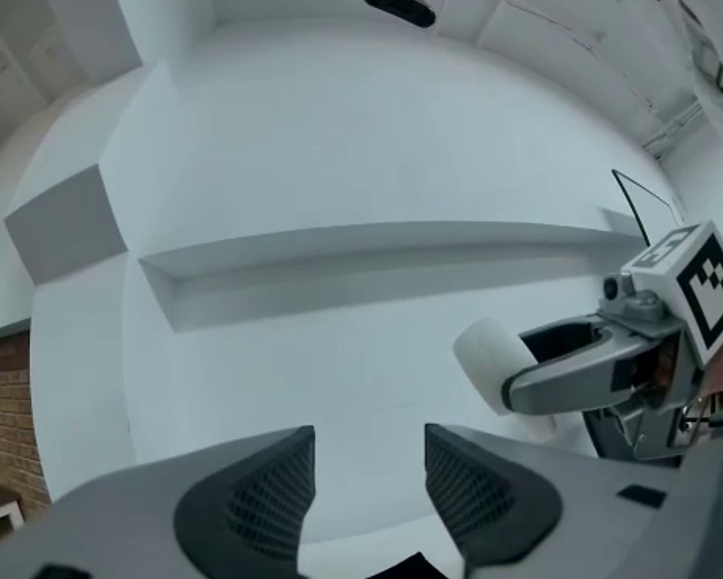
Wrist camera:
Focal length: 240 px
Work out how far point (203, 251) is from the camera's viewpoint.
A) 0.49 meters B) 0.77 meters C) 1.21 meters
A) 0.49 meters
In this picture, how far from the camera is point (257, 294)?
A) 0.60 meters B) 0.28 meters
A) 0.60 meters
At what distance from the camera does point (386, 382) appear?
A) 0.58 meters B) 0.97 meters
A) 0.58 meters
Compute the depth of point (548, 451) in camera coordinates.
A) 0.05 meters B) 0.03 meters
A) 0.05 meters
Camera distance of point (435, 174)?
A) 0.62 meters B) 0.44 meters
A) 0.62 meters
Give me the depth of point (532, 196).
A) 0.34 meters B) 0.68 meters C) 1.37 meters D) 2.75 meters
B) 0.68 meters
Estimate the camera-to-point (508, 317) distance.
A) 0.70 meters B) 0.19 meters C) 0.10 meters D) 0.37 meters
A) 0.70 meters
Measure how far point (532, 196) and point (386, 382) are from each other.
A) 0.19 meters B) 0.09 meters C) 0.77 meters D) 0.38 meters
C) 0.77 meters
